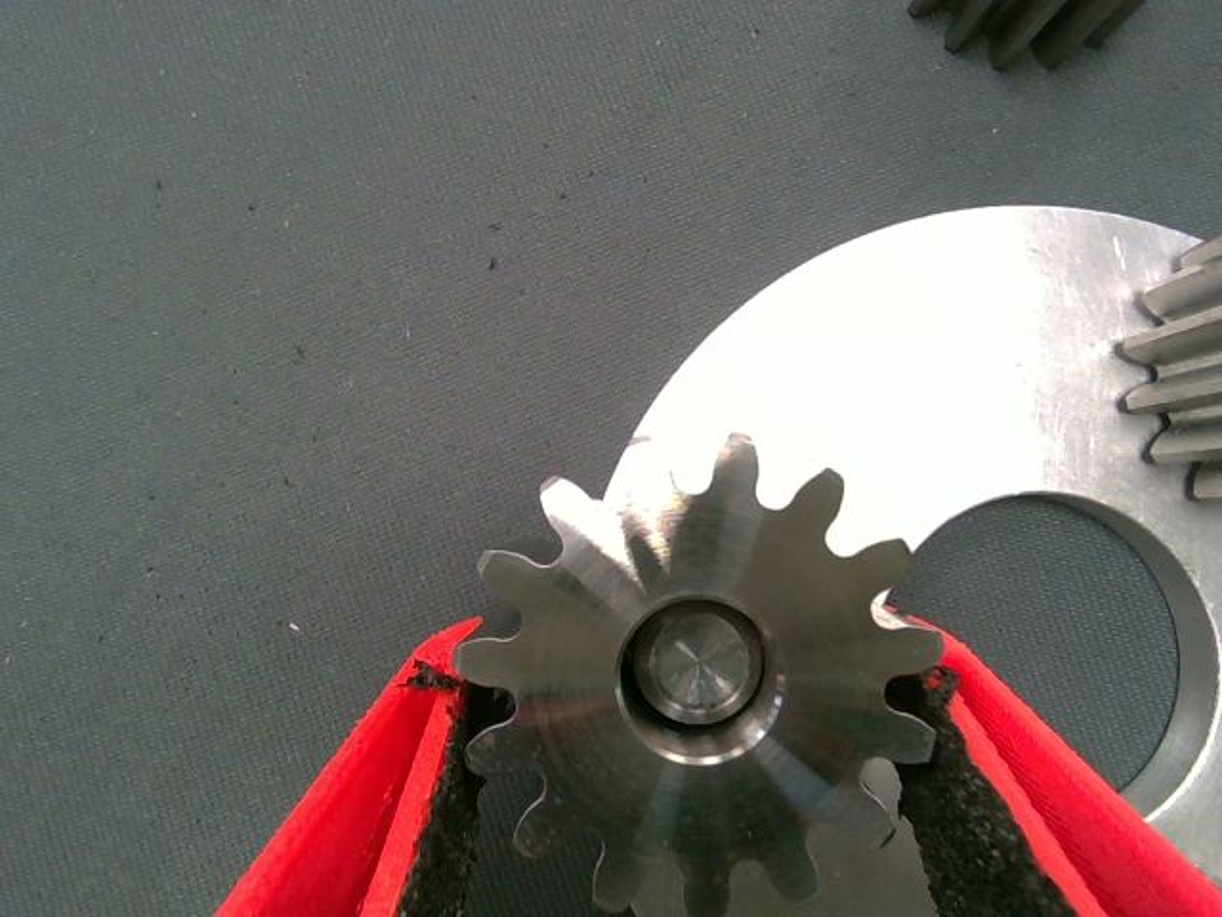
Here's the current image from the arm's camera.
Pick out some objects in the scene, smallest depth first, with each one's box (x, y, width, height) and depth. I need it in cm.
1. grey metal gear: [458, 436, 483, 481]; 7.7 cm
2. flat metal ring: [607, 208, 615, 673]; 10.5 cm

